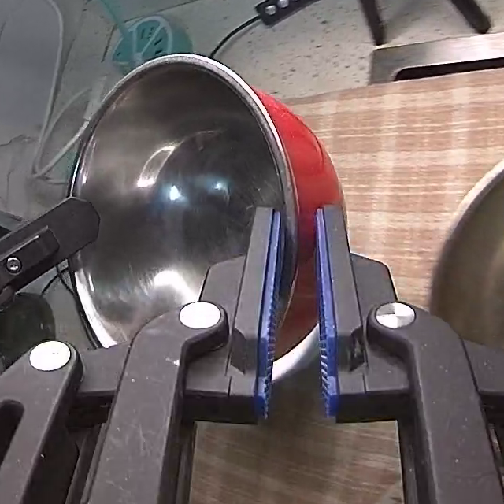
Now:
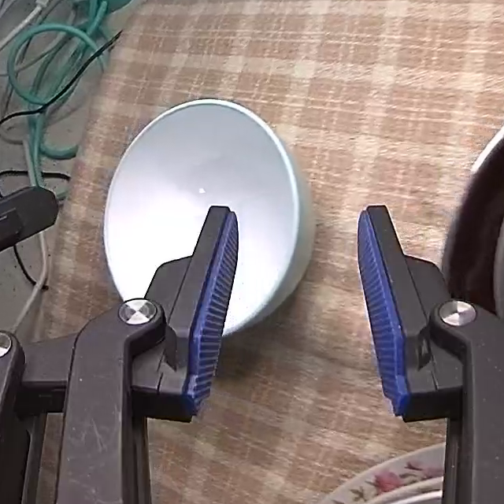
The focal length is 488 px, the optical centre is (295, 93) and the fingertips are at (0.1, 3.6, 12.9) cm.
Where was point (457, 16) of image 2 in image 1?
[441, 101]
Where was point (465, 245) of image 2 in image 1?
[453, 290]
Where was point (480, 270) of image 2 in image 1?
[466, 311]
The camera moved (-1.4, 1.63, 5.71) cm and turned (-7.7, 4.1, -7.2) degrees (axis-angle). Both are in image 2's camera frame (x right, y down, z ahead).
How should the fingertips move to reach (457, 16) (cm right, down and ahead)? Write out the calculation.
Match in image 1: (441, 101)
Lens distortion: small
With the camera's turn undone = (441, 101) rotated by (7.7, -4.1, 7.2) degrees = (406, 52)
Shift in x = 406 - 457 = -51 px
Pixels from centre = 406 - 295 = 111 px
Depth = (focal length * move right - pixels from centre * move ahead) / shift = (488 * (-1.4) - 111 * 5.71) / (-51) = (-683.2 - 633.81) / (-51) = -1317.01 / (-51) = 25.8 cm
Right of the camera ~ 9.0 cm
Down from the camera ~ -4.3 cm
From the fingertips = (right, down, depth) - fingertips = (9.0, -4.3, 25.8) - (0.1, 3.6, 12.9) = (8.9, -7.9, 12.9) cm
Between the fingers? no
